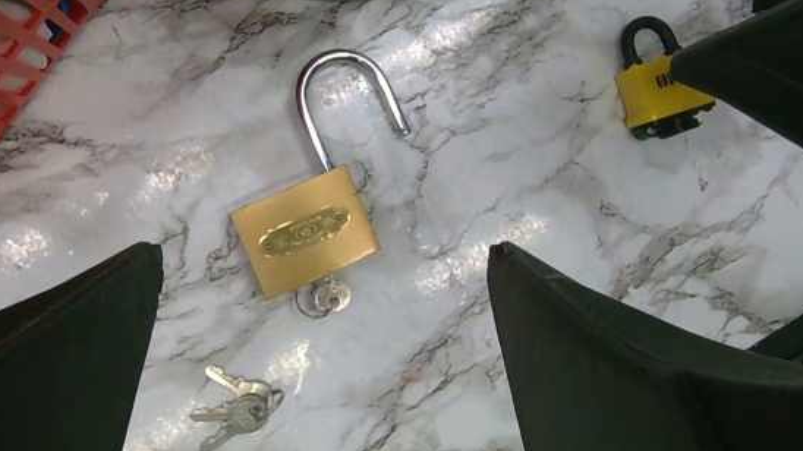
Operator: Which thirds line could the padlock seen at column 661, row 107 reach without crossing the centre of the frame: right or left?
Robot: right
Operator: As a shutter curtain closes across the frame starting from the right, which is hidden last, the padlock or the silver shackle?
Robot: the silver shackle
